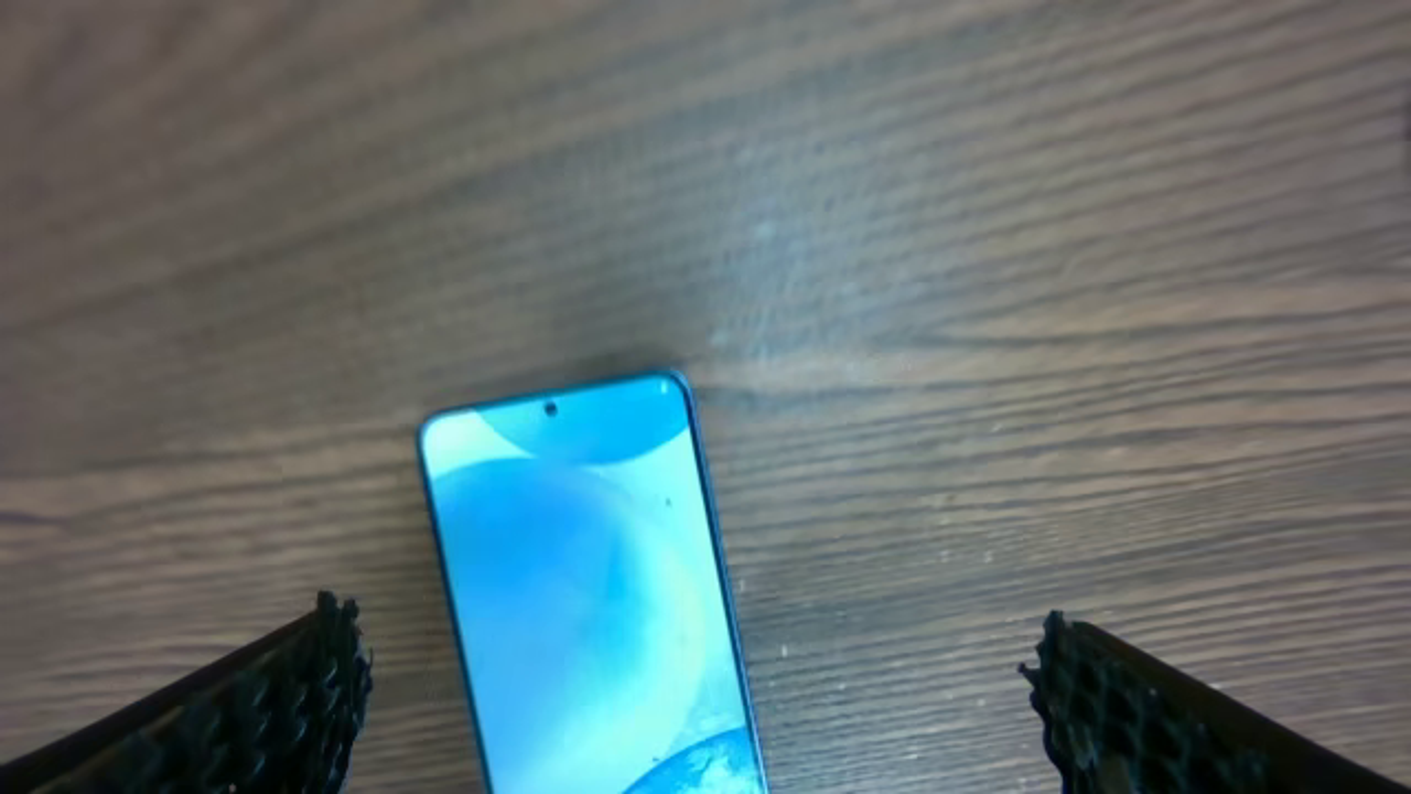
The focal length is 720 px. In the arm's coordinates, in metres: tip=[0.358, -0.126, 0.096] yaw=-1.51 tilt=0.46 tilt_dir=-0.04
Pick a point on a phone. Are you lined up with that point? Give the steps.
Phone: at (565, 475)
Going straight down, the gripper lands at: (684, 524)
Error right in the image ≈ -0.032 m
Error up in the image ≈ 0.013 m
Image right, in the arm's axes = (cos(yaw), sin(yaw)) = (cos(-1.51), sin(-1.51)) = (0.061, -0.998)
Image up, in the arm's axes = (-sin(yaw), cos(yaw)) = (0.998, 0.061)
Move = error right · image right + error up · image up = -0.032 · (0.061, -0.998) + 0.013 · (0.998, 0.061) = (0.011, 0.033) m
New position = tip + move = (0.358, -0.126) + (0.011, 0.033) = (0.369, -0.093) m
Length of the move = √(0.011² + 0.033²) = 0.035 m
Lined up (within 0.02 m)? 0.035 ≥ 0.02, so no
